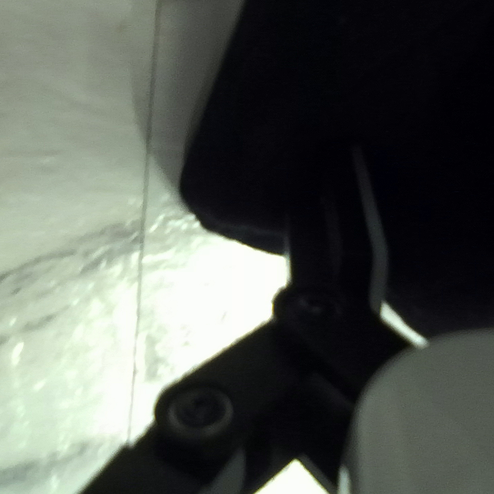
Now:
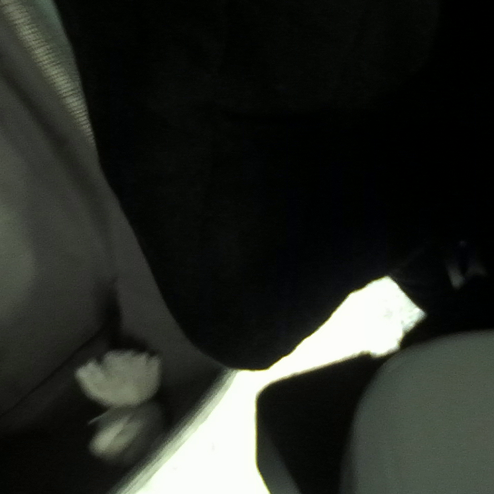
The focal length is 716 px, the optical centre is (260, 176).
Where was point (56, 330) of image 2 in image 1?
out of view
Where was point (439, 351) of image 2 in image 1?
on the gripper
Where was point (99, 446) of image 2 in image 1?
out of view
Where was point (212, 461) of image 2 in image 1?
out of view
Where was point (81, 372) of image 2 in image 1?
out of view
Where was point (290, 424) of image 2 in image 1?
on the gripper
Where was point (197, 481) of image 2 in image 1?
out of view
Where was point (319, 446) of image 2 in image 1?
on the gripper
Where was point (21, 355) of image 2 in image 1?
out of view
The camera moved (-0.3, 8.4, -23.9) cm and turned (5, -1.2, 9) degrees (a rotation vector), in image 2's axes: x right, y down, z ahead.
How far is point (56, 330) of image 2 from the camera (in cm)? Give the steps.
Match in image 1: out of view, so can't triangulate
Estimated depth ≈ 35.6 cm
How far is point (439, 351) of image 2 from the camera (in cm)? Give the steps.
Match in image 1: it moves with the camera, so can't triangulate
Estimated depth ≈ 7.9 cm
